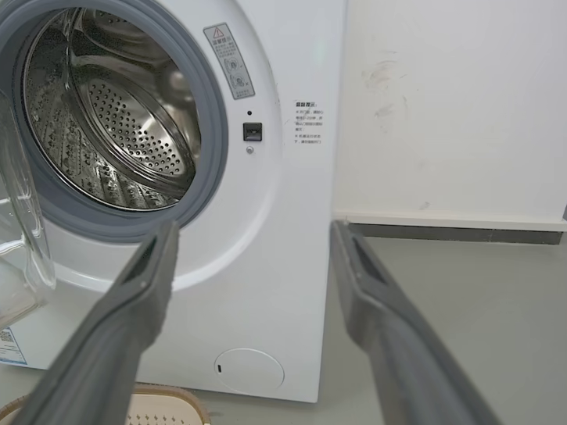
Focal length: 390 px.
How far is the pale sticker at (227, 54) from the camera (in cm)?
40.5
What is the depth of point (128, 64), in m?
0.82
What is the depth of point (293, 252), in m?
0.51
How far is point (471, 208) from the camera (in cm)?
104.6
